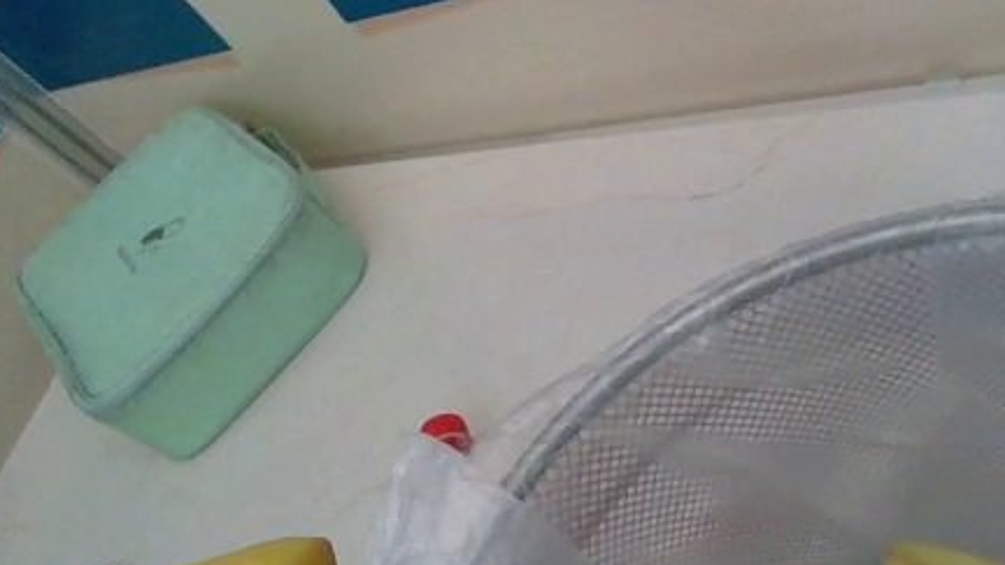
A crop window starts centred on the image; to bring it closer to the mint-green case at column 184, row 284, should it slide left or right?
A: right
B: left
B: left
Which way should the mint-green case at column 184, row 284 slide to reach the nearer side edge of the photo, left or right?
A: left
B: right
A: left
